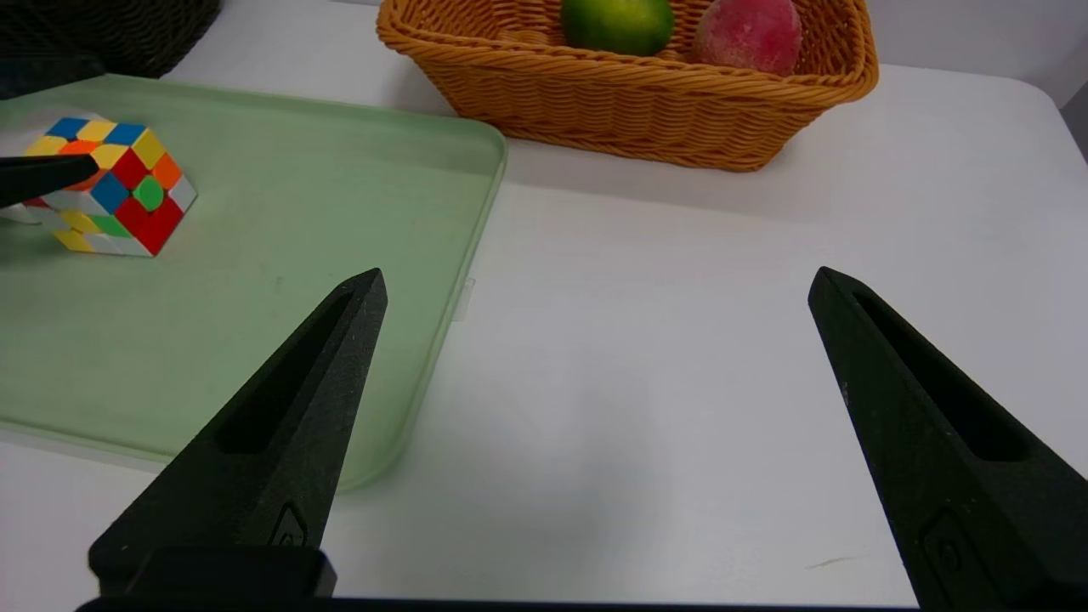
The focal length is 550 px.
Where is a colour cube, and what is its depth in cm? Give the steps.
Location: (111, 215)
Opposite edges: (103, 252), (116, 123)
Apparent span = sqrt((116 - 103)^2 + (252 - 123)^2) = 130 px
Actual span: about 7.6 cm
Distance = focal length * actual span / apparent span = 550 * 7.6 / 130 = 32.2 cm
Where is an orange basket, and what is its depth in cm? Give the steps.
Location: (663, 109)
Opposite edges: (435, 85), (874, 85)
Apparent span = 874 - 435 = 439 px
Actual span: about 25.7 cm
Distance = focal length * actual span / apparent span = 550 * 25.7 / 439 = 32.2 cm
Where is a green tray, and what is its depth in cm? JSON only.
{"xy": [345, 188], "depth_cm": 36.4}
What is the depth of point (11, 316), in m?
0.306
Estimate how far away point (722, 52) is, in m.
0.358
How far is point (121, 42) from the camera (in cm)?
39.9
